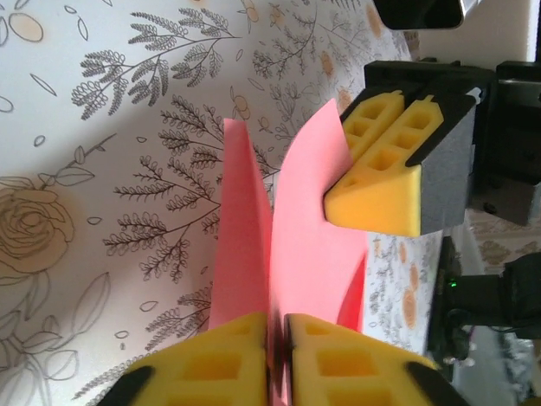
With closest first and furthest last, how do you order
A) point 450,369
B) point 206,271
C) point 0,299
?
point 450,369
point 0,299
point 206,271

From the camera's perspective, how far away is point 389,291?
1.010ft

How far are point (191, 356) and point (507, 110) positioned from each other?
6.21 inches

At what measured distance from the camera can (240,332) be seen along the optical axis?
0.078 meters

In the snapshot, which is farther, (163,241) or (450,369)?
(163,241)

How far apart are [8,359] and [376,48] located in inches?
16.62

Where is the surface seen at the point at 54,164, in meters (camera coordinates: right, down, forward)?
(-0.070, -0.012, 0.108)

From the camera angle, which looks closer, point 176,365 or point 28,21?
point 176,365

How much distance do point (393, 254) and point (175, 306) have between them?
0.251m

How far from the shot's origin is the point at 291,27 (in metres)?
0.244

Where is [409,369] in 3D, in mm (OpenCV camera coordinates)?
(27, 32, 64)

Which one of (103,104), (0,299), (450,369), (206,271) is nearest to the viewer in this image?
(450,369)

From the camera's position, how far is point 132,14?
140mm

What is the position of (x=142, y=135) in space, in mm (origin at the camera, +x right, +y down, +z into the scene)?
(-51, -27, 135)

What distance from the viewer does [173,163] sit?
5.71 inches

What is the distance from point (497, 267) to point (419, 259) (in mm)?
483

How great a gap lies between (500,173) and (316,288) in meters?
0.101

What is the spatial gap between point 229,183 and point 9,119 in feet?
0.284

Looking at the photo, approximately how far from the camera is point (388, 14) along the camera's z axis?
0.153 meters

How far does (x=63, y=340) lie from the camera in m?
0.102

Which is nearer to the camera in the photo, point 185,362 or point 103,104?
point 185,362

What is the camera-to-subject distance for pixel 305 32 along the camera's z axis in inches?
10.19

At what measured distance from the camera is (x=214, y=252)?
0.154m
